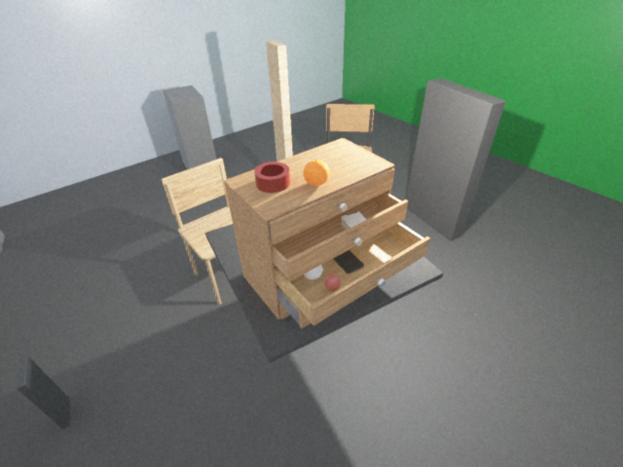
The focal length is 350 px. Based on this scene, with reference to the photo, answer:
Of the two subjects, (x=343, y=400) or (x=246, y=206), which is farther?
(x=343, y=400)

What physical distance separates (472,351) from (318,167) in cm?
176.0

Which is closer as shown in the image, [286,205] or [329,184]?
[286,205]

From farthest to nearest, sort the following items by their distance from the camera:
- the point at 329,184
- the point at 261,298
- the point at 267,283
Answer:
the point at 261,298, the point at 267,283, the point at 329,184

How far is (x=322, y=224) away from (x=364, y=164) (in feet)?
0.816

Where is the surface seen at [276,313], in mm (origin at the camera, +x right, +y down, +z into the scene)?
(-122, 284, 1252)

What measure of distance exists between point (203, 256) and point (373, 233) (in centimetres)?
138.4

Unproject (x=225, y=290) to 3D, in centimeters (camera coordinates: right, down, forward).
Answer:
(-63.7, 42.1, 261.8)

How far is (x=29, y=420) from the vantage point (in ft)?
6.327

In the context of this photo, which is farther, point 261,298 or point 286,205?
point 261,298

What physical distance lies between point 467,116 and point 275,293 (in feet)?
6.571

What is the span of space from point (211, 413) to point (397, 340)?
1186 mm

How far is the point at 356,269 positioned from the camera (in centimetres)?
118.2

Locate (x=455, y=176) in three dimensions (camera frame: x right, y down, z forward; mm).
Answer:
(1098, -435, 2707)

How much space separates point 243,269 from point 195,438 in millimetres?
1084

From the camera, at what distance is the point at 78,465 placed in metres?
1.758

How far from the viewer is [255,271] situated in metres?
1.264

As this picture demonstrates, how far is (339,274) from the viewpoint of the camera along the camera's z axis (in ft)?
3.851

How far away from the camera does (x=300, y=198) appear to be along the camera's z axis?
105.7 centimetres

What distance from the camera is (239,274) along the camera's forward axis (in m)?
1.439

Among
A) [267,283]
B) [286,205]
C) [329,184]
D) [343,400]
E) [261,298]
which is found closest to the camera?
[286,205]

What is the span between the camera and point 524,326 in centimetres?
232.6

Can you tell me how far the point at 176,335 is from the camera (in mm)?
2329
